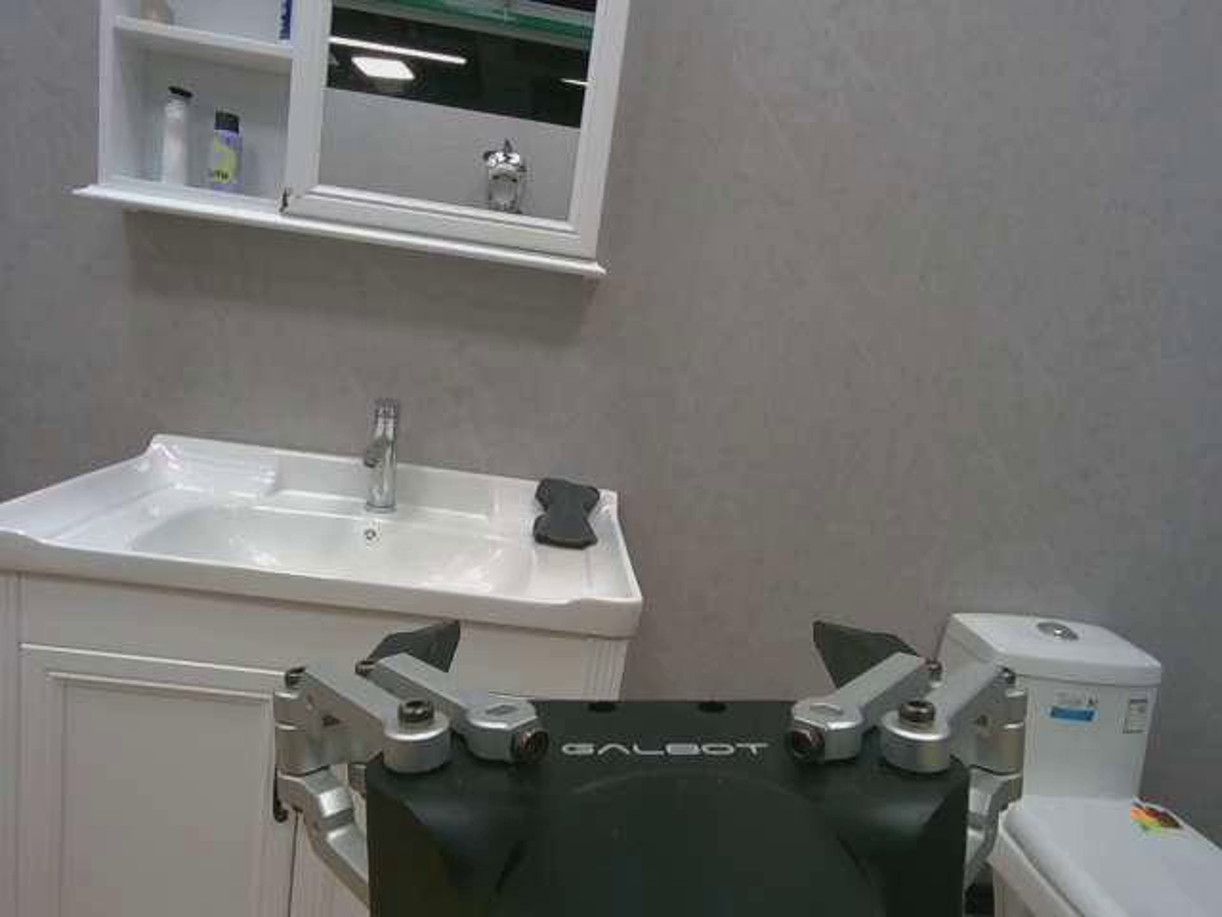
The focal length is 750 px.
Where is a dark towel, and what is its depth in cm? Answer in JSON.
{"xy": [566, 512], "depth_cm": 123.5}
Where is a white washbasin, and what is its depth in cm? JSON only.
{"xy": [115, 501], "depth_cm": 108.3}
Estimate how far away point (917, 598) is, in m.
1.437
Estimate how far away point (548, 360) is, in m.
1.304
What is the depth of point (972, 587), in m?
1.439
